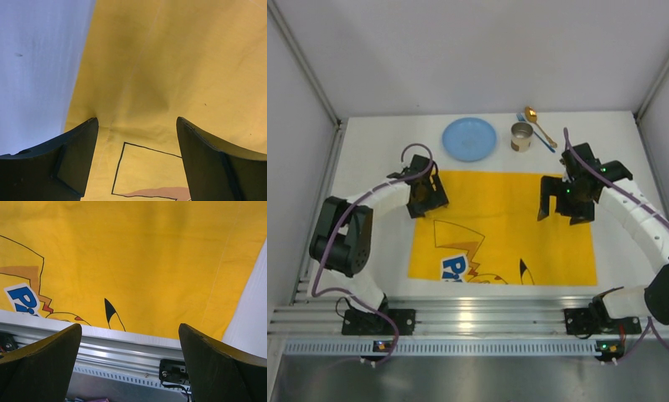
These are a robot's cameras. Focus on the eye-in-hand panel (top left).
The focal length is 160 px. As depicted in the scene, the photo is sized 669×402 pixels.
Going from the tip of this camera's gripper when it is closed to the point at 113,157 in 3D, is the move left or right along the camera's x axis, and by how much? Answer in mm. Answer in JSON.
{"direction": "left", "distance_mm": 25}

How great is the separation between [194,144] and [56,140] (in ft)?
0.27

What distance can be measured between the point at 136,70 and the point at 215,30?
75 millimetres

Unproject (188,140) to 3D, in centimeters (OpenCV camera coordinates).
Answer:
(3.7, 2.8, 11.4)

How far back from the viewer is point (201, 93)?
164 millimetres

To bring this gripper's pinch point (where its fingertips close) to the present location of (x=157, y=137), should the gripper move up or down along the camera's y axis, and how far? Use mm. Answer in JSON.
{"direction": "down", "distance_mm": 21}

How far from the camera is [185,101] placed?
0.536ft

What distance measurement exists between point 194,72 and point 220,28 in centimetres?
4.2

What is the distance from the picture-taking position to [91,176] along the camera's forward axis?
18.6 centimetres

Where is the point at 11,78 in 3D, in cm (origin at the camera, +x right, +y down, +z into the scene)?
(-9.3, -1.7, 12.1)

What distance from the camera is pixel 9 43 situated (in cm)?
11.0

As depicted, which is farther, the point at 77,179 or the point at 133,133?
the point at 133,133

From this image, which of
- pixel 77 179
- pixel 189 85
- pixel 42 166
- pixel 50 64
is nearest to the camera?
pixel 42 166

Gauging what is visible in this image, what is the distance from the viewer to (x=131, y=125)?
164mm

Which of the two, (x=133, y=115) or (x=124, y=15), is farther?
(x=133, y=115)

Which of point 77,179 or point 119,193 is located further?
point 119,193

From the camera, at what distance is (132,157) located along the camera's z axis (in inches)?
7.25

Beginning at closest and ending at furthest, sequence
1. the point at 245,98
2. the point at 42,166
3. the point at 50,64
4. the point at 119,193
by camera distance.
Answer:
the point at 42,166, the point at 50,64, the point at 245,98, the point at 119,193

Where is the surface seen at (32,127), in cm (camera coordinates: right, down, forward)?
(-9.1, 2.3, 14.2)

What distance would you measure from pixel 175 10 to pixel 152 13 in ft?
0.06

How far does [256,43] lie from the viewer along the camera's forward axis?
0.490 ft

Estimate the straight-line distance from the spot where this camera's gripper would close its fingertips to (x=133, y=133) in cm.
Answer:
2.4

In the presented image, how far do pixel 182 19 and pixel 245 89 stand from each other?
107 mm

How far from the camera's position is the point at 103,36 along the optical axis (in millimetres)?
121

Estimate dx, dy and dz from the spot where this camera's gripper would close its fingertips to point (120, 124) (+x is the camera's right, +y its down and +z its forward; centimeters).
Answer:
(-1.6, 0.4, 1.1)

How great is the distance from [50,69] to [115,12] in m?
0.06

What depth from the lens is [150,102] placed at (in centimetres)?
15.5
